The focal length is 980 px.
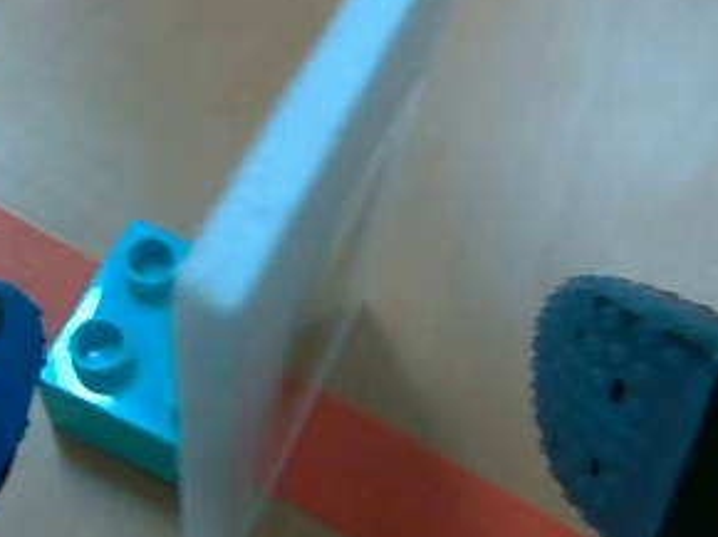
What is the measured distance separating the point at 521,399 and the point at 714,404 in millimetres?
68

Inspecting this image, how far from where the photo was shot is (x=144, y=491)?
0.15m

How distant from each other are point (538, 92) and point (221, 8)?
0.212 feet

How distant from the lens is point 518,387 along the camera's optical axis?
0.17m

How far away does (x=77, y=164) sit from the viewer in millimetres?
170

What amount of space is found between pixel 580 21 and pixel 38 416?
13.5 cm

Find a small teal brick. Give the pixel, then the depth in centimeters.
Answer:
[115,369], 13.8 centimeters

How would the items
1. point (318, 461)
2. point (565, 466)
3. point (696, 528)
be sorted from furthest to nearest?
point (318, 461), point (565, 466), point (696, 528)

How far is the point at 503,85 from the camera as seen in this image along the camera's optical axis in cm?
19.8

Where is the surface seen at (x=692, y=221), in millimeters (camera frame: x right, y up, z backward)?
(61, 9, -192)

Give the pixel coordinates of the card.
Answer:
(328,199)

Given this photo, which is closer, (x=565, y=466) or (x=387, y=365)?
(x=565, y=466)

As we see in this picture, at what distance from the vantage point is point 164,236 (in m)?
0.15

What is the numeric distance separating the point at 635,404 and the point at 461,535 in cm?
5.1

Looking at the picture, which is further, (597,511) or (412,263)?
(412,263)

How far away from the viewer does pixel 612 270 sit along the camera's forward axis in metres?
0.18

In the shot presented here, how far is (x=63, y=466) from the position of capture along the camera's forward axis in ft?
0.48

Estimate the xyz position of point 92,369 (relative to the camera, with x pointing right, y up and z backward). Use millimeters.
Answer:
(-38, -15, -136)

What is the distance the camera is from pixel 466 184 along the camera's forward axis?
186mm
